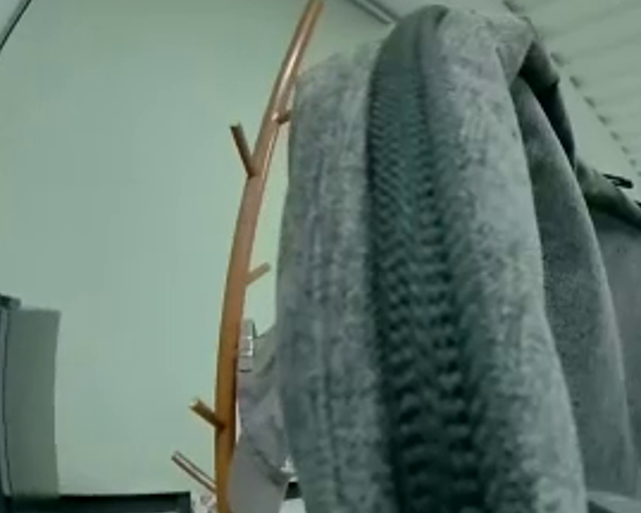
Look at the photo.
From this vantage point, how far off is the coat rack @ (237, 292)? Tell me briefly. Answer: Approximately 594 mm.
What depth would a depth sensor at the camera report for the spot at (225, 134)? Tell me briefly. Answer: Its depth is about 1369 mm.
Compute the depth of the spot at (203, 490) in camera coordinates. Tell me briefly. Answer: Depth: 1020 mm.
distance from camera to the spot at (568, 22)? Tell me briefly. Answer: Estimated at 1592 mm.
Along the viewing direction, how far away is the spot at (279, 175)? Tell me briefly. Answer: The camera is 1420 mm from the spot at (279, 175).
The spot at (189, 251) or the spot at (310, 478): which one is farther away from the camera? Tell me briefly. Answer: It's the spot at (189, 251).
